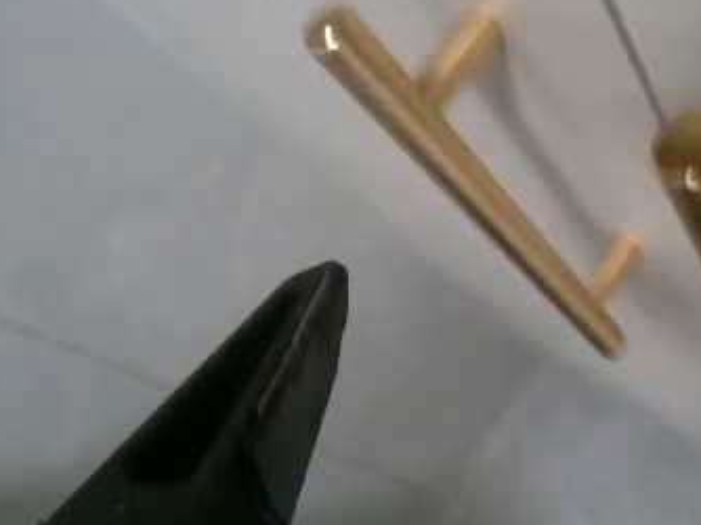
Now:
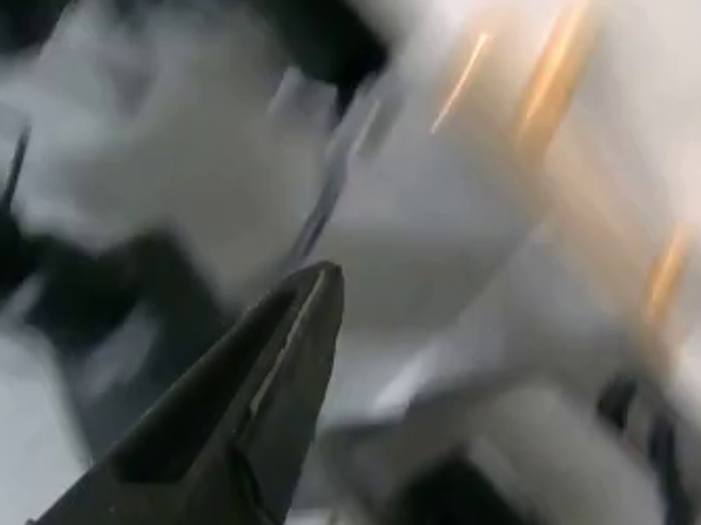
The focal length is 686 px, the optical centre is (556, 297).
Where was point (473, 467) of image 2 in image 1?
out of view
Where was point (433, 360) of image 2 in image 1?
out of view
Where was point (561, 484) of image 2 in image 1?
out of view
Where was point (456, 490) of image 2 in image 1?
out of view
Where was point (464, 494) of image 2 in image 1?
out of view
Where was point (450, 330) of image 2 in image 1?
out of view
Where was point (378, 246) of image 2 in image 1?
out of view
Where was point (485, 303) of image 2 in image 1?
out of view
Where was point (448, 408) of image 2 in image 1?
out of view
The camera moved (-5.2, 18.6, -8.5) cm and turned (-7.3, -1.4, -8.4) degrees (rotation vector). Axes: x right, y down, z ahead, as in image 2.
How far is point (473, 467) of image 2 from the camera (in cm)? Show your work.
Same point in image 1: out of view, so can't triangulate
Depth by eye ≈ 66.9 cm
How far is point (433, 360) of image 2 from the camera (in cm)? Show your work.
Same point in image 1: out of view, so can't triangulate
Depth by eye ≈ 108.2 cm
